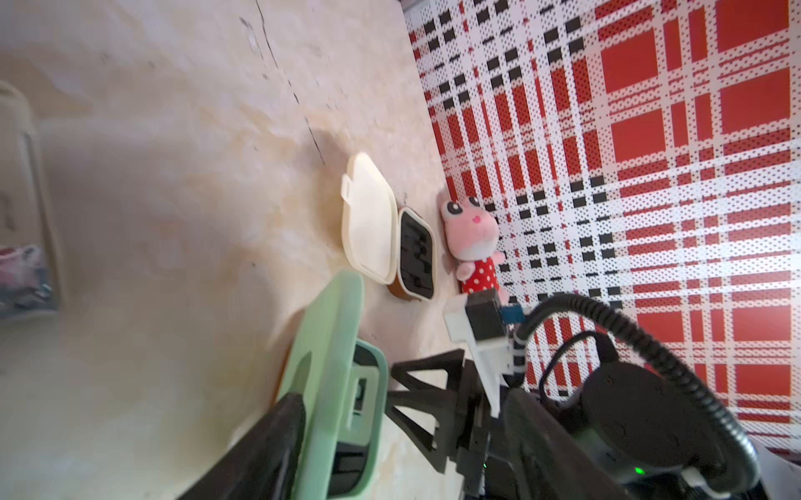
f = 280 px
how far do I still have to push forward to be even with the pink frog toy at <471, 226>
Around 37.7 cm to go.
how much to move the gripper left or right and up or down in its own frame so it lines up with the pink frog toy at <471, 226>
It's 11.6 cm to the right and 9.7 cm down in the gripper's frame.
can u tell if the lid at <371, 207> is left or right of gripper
Left for the lid at <371, 207>.
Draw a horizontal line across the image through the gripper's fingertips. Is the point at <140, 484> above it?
No.
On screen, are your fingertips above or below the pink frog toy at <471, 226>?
In the shot, the fingertips are below the pink frog toy at <471, 226>.
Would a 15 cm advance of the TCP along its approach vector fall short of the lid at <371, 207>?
yes
